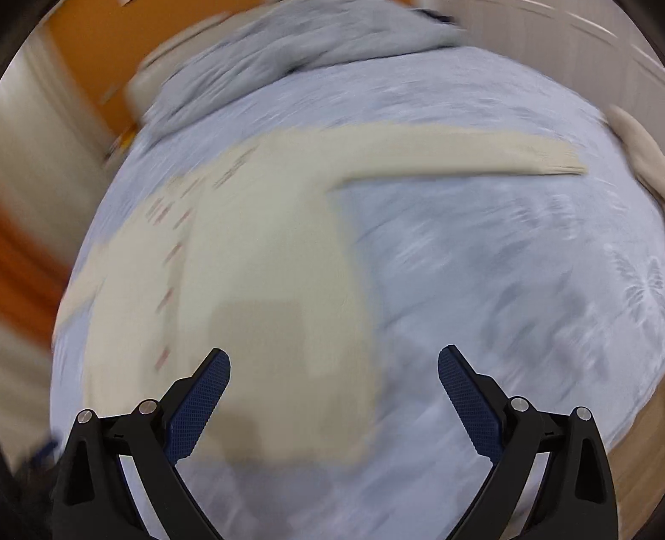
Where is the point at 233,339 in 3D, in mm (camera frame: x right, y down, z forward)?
(-104, 72, 255)

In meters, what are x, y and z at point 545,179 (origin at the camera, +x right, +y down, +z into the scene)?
(0.309, -0.136, 0.274)

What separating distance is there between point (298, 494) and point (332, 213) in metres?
0.311

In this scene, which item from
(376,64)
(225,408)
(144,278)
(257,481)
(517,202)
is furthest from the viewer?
(376,64)

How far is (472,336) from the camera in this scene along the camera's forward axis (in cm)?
20.7

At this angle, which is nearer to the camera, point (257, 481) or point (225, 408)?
point (257, 481)

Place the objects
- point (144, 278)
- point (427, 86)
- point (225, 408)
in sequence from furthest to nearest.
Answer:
point (427, 86) > point (144, 278) > point (225, 408)

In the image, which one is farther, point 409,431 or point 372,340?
point 372,340

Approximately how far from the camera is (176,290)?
0.317 meters

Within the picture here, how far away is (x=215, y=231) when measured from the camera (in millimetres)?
361

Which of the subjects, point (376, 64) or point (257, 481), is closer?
point (257, 481)

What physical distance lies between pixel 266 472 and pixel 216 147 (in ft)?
2.158

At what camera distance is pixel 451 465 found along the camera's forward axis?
6.07 inches

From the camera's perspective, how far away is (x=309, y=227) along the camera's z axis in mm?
315

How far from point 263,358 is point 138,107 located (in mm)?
1951

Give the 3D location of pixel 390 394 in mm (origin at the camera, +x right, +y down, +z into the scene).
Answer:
(49, 105, 201)

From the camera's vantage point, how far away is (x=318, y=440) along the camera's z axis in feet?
0.613

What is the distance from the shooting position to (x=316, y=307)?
0.828 feet

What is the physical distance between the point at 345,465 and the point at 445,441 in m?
0.085

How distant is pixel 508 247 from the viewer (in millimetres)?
239

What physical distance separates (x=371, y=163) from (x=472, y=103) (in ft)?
1.028

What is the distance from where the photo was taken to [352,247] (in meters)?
0.286

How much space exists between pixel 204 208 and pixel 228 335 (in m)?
0.259
